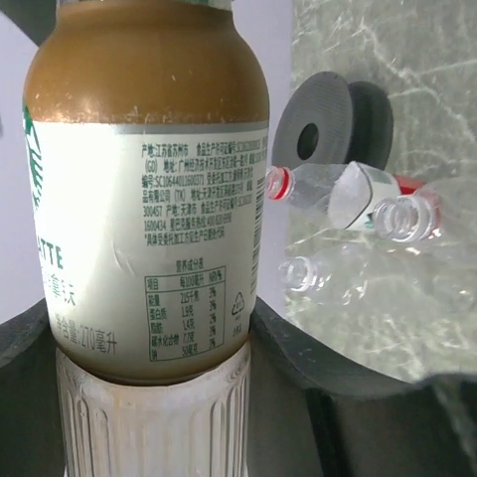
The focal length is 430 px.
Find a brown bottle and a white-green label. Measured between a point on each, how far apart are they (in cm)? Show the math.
Brown bottle: pixel (147, 108), depth ~ 7.2 cm
White-green label: pixel (147, 191), depth ~ 7.5 cm
Difference across the image ~ 1.3 cm
Depth difference = 7.5 - 7.2 = 0.3 cm
Total distance = sqrt(difference across the image**2 + depth difference**2) = sqrt(1.3**2 + 0.3**2) = 1.3 cm
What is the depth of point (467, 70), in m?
0.466
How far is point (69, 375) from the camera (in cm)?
9.8
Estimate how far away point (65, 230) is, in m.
0.082
